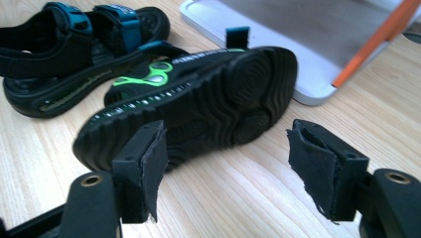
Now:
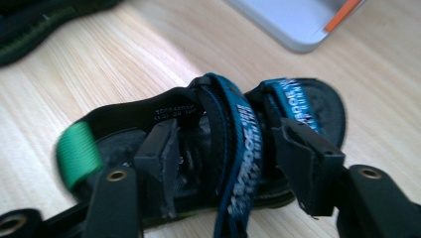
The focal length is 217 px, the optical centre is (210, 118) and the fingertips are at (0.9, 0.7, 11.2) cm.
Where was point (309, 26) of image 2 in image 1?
[316, 82]
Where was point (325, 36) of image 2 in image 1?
[334, 90]
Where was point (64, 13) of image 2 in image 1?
[103, 74]
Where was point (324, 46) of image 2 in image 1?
[334, 99]
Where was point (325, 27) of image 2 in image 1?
[332, 83]
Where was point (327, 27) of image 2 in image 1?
[333, 83]
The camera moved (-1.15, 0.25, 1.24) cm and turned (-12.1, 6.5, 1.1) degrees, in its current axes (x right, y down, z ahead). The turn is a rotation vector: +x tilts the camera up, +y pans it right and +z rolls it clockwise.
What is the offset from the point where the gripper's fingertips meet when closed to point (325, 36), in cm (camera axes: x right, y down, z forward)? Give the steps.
In image 1: (334, 90)
Lens distortion: small
Corrected for the turn = (334, 90) rotated by (12.1, -6.5, -1.1) degrees = (307, 42)
Disparity in x = 307 - 325 = -18 px
Pixels from centre = 307 - 210 = 97 px
Depth = (focal length * move right - pixels from centre * move ahead) / disparity = (217 * (-1.15) - 97 * 1.24) / (-18) = (-249.55 - 120.28) / (-18) = -369.83 / (-18) = 20.5 cm
Right of the camera ≈ 10.9 cm
Down from the camera ≈ -8.0 cm
Offset = (right, down, depth) - fingertips = (10.9, -8.0, 20.5) - (0.9, 0.7, 11.2) = (10.0, -8.7, 9.3) cm
Between the fingers? no
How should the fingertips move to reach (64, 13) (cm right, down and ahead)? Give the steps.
In image 1: (103, 74)
Lens distortion: small
Corrected for the turn = (103, 74) rotated by (12.1, -6.5, -1.1) degrees = (60, 21)
Disparity in y = 21 - 13 = 8 px, too small to triangulate
Depth ≈ 19.9 cm
Right of the camera ≈ -13.6 cm
Down from the camera ≈ -9.8 cm
Offset = (right, down, depth) - fingertips = (-13.6, -9.8, 19.9) - (0.9, 0.7, 11.2) = (-14.5, -10.5, 8.7) cm
Between the fingers? no
